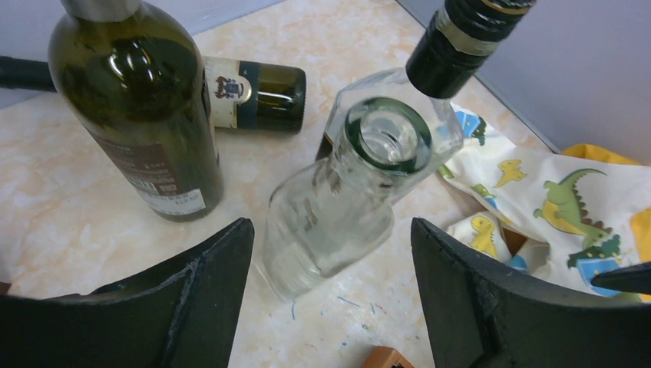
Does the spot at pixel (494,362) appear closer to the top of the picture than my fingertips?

no

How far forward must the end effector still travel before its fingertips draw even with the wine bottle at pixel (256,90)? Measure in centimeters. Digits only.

20.4

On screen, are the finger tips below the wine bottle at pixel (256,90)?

yes

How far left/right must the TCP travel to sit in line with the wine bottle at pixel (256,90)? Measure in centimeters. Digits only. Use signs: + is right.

-7.4

